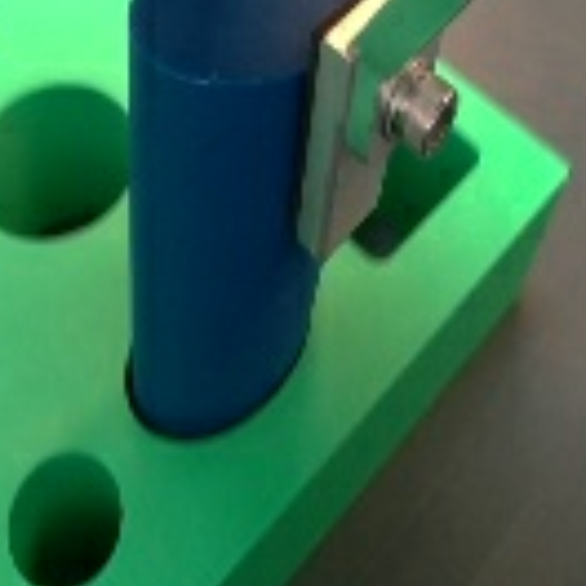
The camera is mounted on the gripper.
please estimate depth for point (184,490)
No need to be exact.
Approx. 17 centimeters
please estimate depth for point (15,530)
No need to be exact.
Approx. 17 centimeters
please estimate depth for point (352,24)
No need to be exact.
Approx. 11 centimeters
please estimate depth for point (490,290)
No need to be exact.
Approx. 22 centimeters
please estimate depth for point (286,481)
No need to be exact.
Approx. 17 centimeters
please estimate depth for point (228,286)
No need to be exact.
Approx. 14 centimeters
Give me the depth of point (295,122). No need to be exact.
Approx. 12 centimeters
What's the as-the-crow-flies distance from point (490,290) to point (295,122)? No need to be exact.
Approx. 12 centimeters
